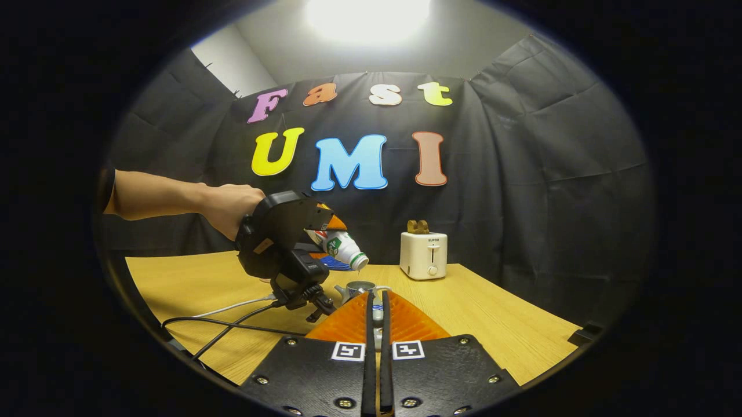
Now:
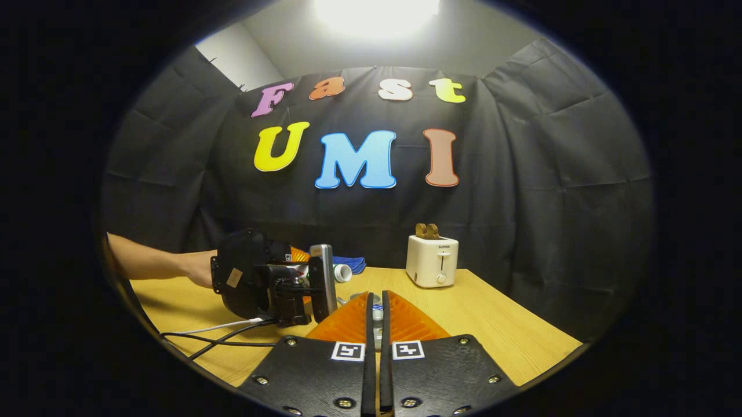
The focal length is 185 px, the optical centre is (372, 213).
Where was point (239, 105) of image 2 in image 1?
[235, 111]
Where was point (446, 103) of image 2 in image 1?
[433, 107]
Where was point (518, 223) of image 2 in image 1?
[506, 217]
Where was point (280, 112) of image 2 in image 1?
[275, 118]
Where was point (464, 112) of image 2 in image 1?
[451, 114]
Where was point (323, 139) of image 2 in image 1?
[318, 144]
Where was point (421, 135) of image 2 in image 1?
[410, 138]
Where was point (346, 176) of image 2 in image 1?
[340, 178]
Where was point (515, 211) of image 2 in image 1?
[502, 206]
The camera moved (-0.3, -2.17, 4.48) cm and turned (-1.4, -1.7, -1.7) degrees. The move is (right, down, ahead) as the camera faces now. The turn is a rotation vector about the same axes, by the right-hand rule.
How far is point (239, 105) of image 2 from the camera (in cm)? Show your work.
In image 1: (235, 111)
Lens distortion: too large to triangulate
Depth by eye: about 86.7 cm
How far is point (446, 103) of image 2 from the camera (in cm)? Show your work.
In image 1: (433, 107)
Lens distortion: too large to triangulate
Depth by eye: about 77.3 cm
